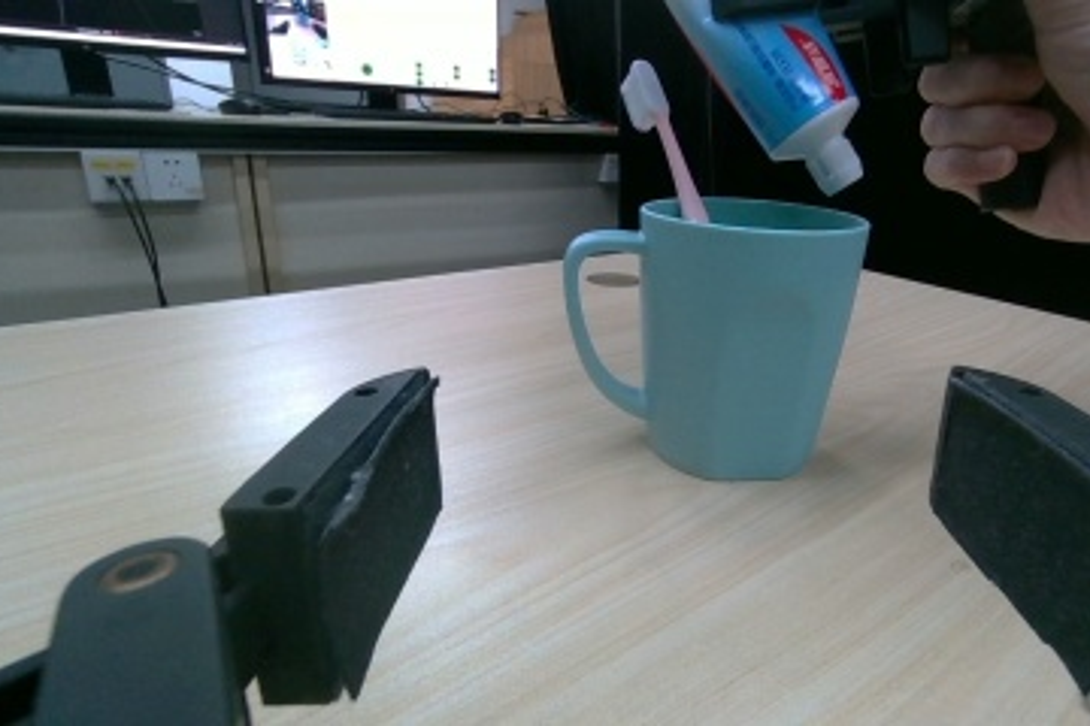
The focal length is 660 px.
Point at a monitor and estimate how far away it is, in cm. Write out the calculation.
Position in the image: (373, 31)
Opposite edges: (258, 54), (498, 54)
Span in pixels = 498 - 258 = 240 px
Real span ≈ 57.5 cm
Distance = focal length * real span / span in pixels = 660 * 57.5 / 240 = 158.1 cm
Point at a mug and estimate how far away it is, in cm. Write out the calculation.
Position in the image: (752, 349)
Opposite edges: (567, 303), (837, 357)
Span in pixels = sqrt((837 - 567)^2 + (357 - 303)^2) = 275 px
Real span ≈ 10.6 cm
Distance = focal length * real span / span in pixels = 660 * 10.6 / 275 = 25.4 cm
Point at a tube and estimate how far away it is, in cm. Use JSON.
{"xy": [773, 71], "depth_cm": 23.8}
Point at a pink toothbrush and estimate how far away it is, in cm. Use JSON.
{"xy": [661, 128], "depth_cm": 28.7}
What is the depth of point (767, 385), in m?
0.243
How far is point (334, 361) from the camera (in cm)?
35.9
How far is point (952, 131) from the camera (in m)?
0.251
